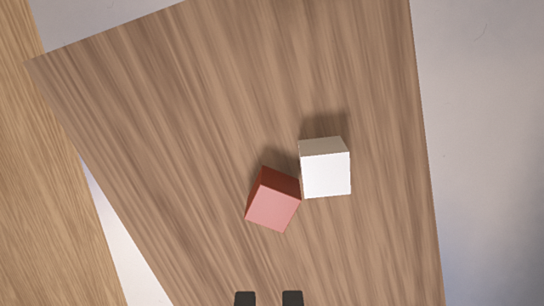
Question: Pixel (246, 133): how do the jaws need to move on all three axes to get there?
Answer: 2.1 cm left, then 1.6 cm up, then 18.8 cm forward

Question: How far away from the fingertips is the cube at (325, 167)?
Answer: Approx. 15.2 cm

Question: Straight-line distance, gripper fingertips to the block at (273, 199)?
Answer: Approx. 14.9 cm

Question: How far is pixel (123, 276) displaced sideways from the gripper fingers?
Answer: 18.8 cm left

